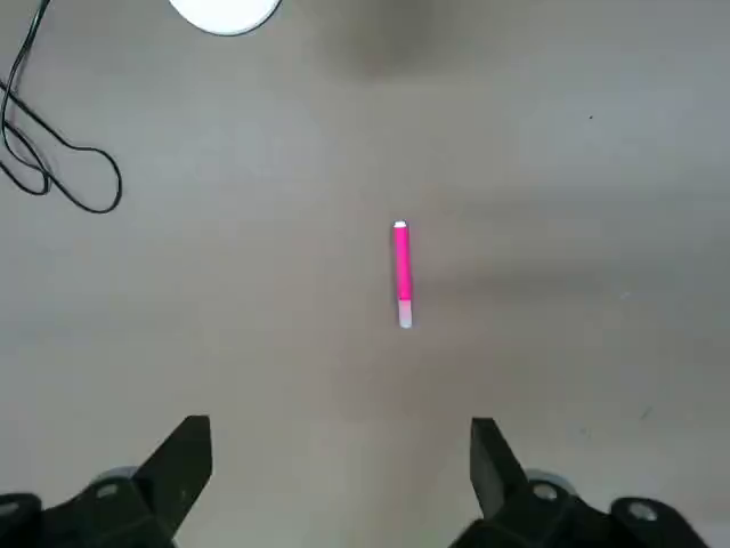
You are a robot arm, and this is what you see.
How far forward is the pink marker @ column 402, row 275, measured from the fingertips along where the gripper points, in inches?

15.5 in

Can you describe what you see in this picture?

I see a pink and white marker on a plain greyish surface, with a looped black cable and part of a round white object near the top and my two dark gripper fingers at the bottom.

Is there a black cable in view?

Yes, at the upper left.

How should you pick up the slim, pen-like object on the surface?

Close the fingers gently across its long sides near the middle, then lift it straight up.

